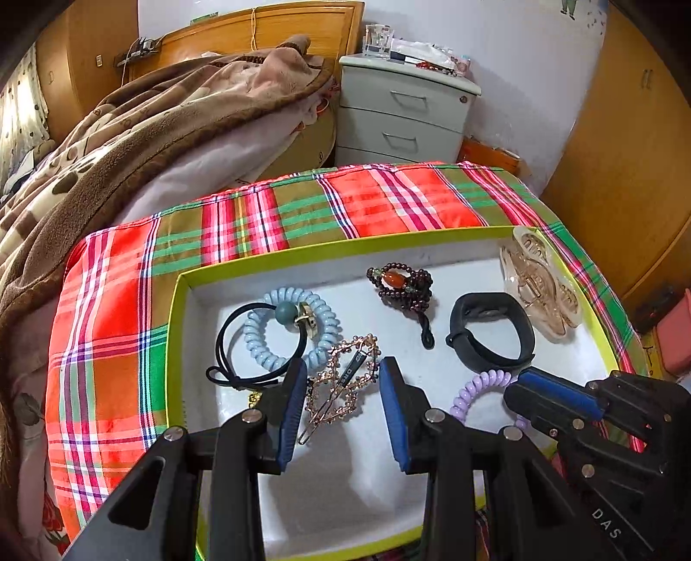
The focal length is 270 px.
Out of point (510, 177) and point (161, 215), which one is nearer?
point (161, 215)

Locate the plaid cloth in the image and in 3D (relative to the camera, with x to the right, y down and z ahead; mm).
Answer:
(121, 294), at (-163, -2, 147)

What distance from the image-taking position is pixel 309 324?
0.470 feet

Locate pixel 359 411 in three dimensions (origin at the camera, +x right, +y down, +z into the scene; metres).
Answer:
(0.009, 0.059, 0.128)

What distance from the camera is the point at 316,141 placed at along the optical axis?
661 mm

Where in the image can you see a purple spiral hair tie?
[480,389]

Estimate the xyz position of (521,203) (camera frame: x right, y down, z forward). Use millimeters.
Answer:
(224, -116, 260)

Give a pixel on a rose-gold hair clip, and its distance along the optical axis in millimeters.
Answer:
(346, 384), 127 millimeters

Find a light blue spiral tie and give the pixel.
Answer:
(260, 341)

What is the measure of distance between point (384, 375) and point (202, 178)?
39.0cm

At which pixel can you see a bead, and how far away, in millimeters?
[286, 312], 144 millimeters

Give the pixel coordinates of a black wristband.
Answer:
(490, 332)

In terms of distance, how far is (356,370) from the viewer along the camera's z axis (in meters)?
0.130

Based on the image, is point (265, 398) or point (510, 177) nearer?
point (265, 398)

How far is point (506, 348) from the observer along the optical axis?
0.154m

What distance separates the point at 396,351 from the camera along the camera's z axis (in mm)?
148

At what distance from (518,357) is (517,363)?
2.4 centimetres

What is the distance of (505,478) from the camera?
0.049 metres

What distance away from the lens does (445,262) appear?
187 millimetres

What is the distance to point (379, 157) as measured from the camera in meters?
0.758

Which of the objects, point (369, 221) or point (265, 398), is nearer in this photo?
point (265, 398)

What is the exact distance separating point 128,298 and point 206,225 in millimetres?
88

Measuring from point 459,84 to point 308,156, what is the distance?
1.596 ft
